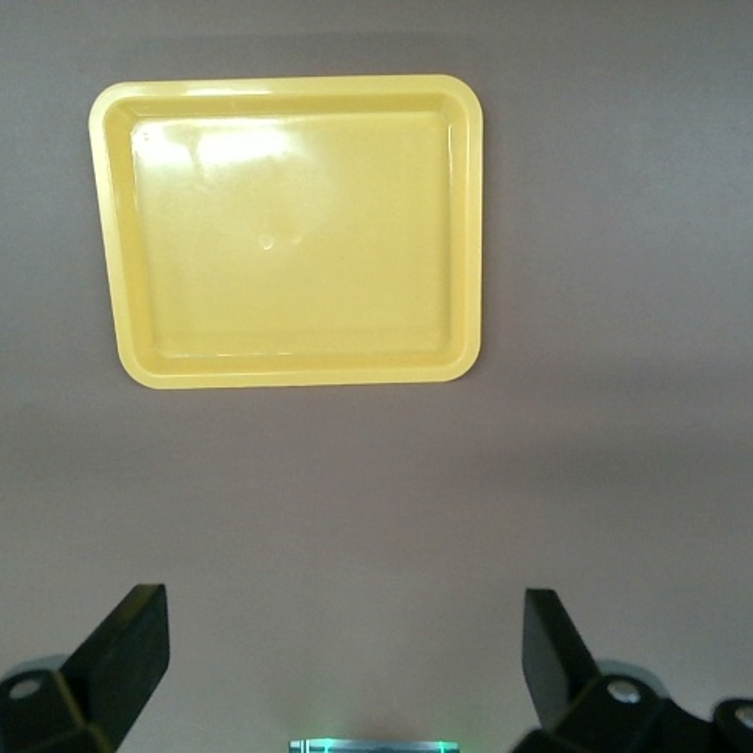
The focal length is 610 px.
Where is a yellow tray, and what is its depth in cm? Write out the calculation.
Pixel: (294, 228)
Edge pixels: (102, 237), (481, 227)
Size in the image = √((481 - 102)² + (237 - 227)²) = 379 px
Actual size ≈ 33.7 cm
Distance = focal length × actual size / size in the image = 610 × 33.7 / 379 = 54.2 cm
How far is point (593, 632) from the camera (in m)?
0.662
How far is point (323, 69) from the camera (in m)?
0.528
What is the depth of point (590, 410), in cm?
60.3
